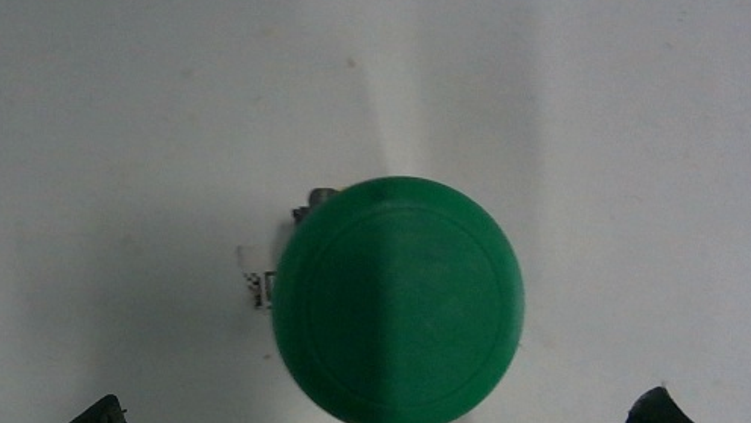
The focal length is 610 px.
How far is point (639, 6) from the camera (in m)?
0.170
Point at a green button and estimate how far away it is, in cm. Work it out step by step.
Location: (398, 302)
Opposite edges: (273, 305), (523, 305)
Apparent size = 523 - 273 = 250 px
Real size ≈ 3.9 cm
Distance = focal length · real size / apparent size = 610 · 3.9 / 250 = 9.5 cm
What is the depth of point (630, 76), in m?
0.170
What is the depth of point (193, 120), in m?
0.158
